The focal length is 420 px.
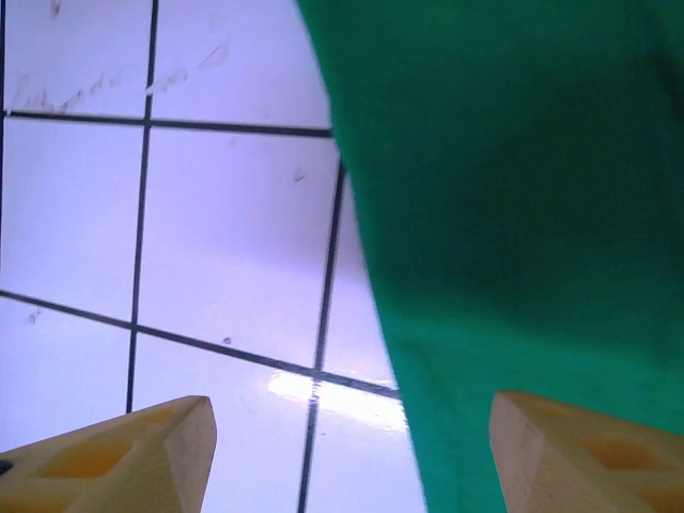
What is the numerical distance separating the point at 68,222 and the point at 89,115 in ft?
0.184

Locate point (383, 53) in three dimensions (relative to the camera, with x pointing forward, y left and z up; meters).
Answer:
(0.157, -0.016, 0.078)

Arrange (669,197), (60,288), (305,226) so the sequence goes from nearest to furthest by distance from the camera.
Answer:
(669,197) < (305,226) < (60,288)

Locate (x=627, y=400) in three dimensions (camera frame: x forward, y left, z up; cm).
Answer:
(14.2, -9.7, -4.7)

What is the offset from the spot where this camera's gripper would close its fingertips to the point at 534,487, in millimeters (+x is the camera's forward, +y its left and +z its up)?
(-20, -32, -5)

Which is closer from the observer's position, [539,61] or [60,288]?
[539,61]

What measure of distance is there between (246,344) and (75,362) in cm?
10.8

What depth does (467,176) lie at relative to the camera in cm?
15.1

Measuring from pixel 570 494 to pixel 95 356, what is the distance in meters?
0.229

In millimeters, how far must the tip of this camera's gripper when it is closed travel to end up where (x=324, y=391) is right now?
90

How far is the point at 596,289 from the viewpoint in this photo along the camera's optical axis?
0.140m

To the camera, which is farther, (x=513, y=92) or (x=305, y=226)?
(x=305, y=226)

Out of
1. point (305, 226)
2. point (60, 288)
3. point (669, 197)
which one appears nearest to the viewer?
point (669, 197)

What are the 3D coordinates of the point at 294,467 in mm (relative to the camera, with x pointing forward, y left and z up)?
(188, 21, -93)

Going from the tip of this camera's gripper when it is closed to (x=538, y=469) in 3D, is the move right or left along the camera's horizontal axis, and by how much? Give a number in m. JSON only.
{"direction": "right", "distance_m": 0.032}

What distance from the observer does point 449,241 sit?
155mm

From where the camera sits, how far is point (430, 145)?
0.508 feet

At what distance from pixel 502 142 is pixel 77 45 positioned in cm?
20.9

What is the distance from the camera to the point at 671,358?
0.446 ft

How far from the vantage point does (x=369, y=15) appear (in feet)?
0.519

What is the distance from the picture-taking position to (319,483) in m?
0.185

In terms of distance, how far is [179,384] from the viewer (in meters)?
0.205

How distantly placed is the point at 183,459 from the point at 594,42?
16.4cm

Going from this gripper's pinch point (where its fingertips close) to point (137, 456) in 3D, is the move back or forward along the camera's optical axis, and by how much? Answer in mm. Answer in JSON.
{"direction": "back", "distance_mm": 28}

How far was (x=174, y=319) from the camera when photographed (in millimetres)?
202

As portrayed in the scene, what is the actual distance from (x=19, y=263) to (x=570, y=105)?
0.910 ft

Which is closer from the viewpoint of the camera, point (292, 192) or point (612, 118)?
point (612, 118)
